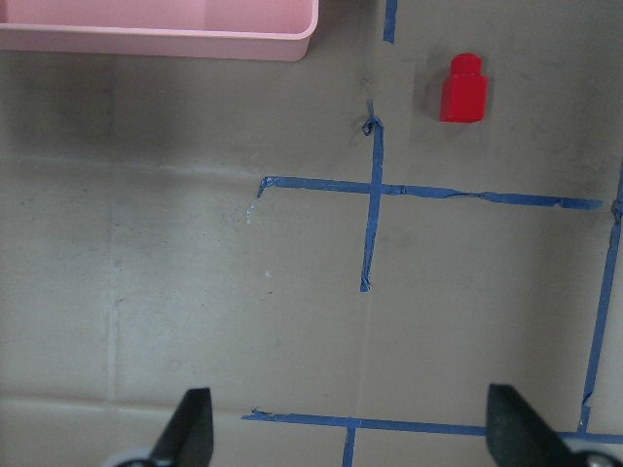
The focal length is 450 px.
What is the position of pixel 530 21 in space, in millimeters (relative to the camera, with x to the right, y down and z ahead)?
(200, -195, 416)

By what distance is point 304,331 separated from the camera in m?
0.455

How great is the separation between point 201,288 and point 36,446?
0.812ft

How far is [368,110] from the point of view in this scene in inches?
16.77

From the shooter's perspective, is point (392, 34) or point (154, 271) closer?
point (392, 34)

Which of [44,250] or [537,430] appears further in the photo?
[44,250]

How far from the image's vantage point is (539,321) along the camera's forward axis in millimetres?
454

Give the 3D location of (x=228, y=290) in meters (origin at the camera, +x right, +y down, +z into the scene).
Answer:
(-0.085, 0.056, 0.449)

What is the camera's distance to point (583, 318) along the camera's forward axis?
454mm

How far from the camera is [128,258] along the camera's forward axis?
1.458 feet

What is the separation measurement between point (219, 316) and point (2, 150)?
0.857 ft

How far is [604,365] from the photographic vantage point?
460 millimetres

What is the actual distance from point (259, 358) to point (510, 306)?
0.844 ft

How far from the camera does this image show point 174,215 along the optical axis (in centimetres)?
43.9

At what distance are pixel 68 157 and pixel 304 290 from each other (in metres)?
0.260

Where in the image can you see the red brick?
(463, 89)

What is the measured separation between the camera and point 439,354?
458mm
